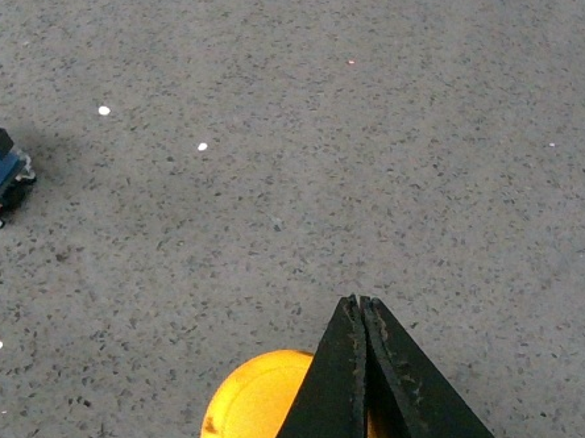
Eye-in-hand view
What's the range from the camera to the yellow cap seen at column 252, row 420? 4.2 in.
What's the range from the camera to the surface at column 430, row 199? 9.1 in.
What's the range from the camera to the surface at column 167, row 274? 8.2 in.
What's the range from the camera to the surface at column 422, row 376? 3.0 in.
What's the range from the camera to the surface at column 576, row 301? 8.1 in.
